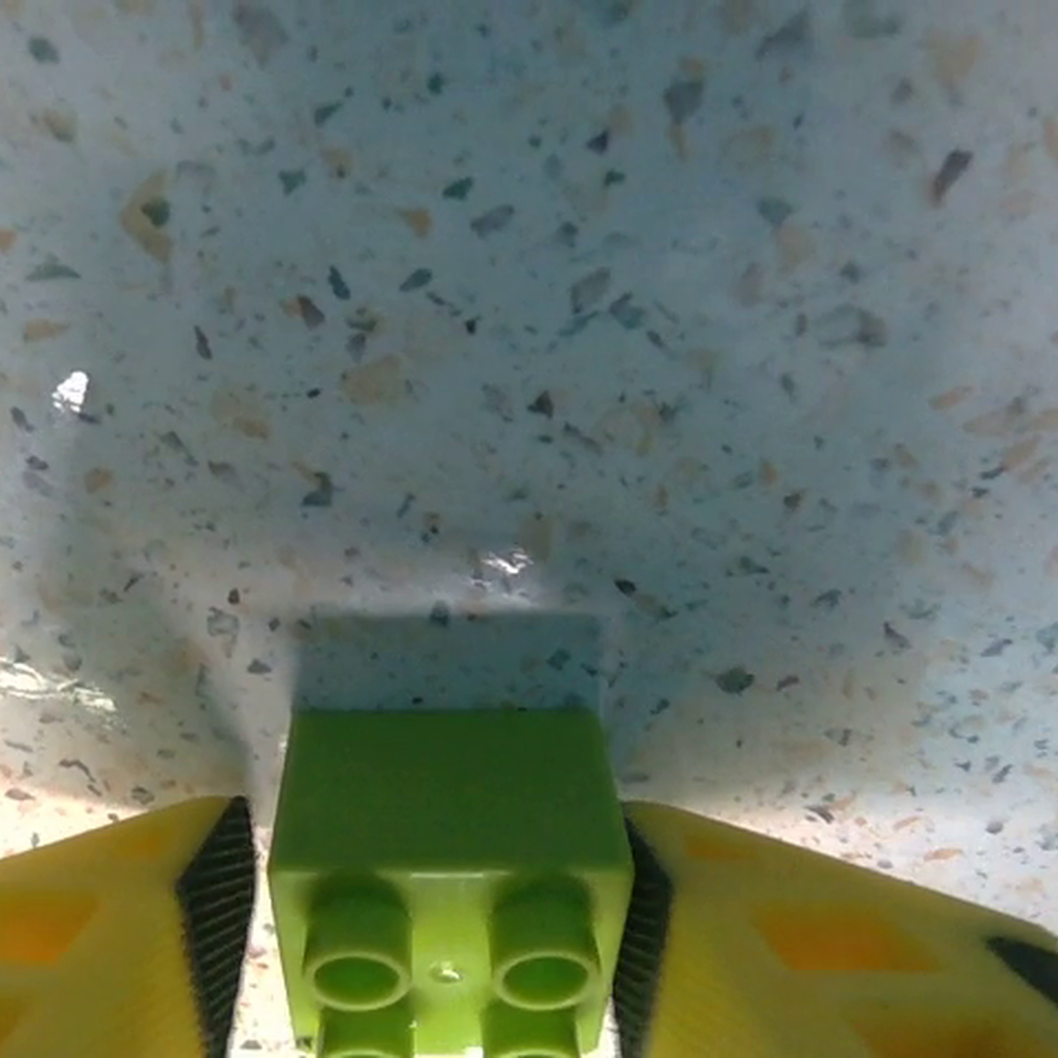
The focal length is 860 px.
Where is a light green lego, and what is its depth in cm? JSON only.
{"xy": [452, 860], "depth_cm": 7.2}
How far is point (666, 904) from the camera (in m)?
0.07
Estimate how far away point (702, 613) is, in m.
0.08
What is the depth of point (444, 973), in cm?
7.8
